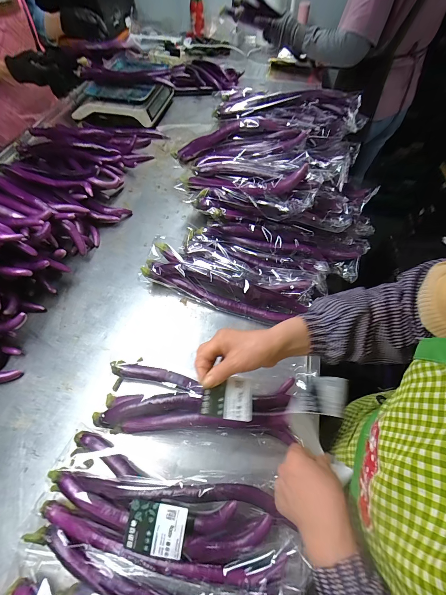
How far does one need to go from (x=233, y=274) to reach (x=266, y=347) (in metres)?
0.26

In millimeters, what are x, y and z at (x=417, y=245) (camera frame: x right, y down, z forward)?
(779, -207, 1036)

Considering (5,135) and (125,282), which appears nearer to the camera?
(125,282)

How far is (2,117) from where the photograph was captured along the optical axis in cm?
105.4

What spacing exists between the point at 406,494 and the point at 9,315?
71.1cm

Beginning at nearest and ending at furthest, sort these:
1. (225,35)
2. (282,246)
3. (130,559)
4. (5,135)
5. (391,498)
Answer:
(391,498), (130,559), (282,246), (5,135), (225,35)

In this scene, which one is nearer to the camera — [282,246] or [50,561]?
[50,561]

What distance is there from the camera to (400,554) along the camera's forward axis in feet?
0.59

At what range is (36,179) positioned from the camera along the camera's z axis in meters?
0.75

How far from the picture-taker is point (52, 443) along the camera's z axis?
0.46m

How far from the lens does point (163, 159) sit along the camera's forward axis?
946 mm

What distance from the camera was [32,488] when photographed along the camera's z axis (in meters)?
0.42

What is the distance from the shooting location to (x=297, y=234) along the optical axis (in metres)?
0.64

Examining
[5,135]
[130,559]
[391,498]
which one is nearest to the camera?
[391,498]

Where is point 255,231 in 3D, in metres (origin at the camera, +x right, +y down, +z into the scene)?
(0.081, -0.163, 0.650)

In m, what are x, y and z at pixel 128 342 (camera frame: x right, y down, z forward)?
(-0.208, 0.100, 0.576)

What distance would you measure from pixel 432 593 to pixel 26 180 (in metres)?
1.05

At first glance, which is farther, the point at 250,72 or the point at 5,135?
the point at 250,72

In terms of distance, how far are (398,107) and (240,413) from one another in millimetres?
1562

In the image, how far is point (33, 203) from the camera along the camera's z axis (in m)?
0.63

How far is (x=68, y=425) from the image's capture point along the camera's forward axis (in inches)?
18.61

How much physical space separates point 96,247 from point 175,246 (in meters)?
0.23

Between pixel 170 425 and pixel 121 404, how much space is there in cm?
9.2
